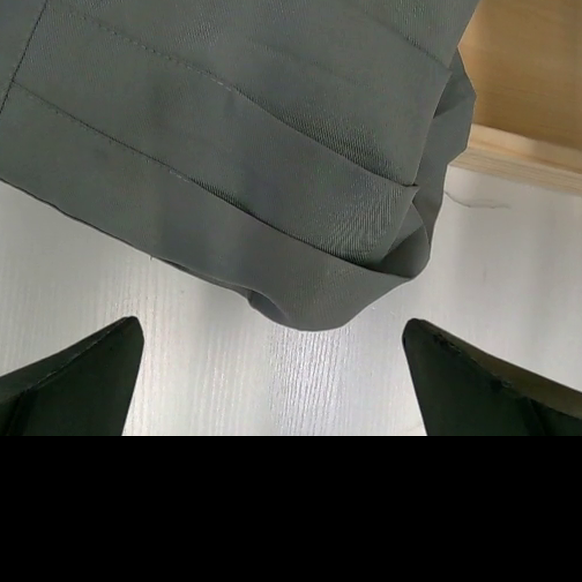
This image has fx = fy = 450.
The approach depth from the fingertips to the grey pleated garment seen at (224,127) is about 83mm.
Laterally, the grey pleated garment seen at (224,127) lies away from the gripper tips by 22mm to the left.
